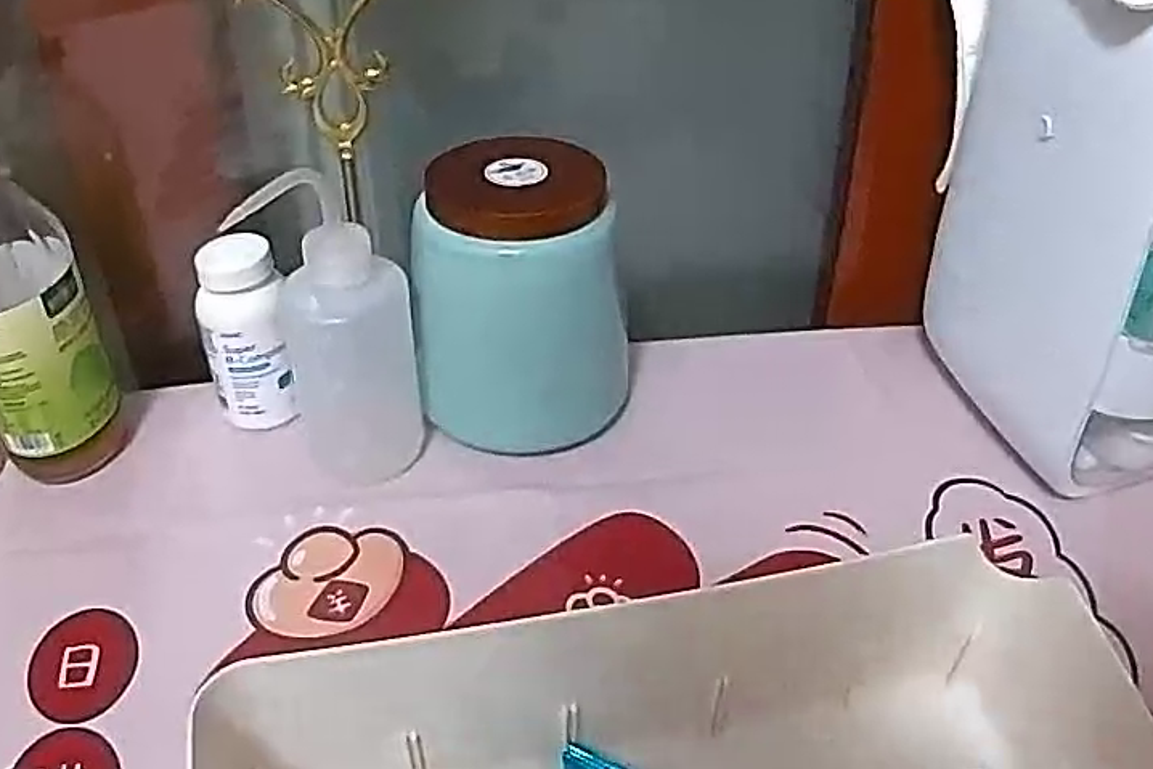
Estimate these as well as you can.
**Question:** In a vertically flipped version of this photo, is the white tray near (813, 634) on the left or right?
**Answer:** Right.

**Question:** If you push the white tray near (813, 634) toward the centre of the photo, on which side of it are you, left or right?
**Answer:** Right.

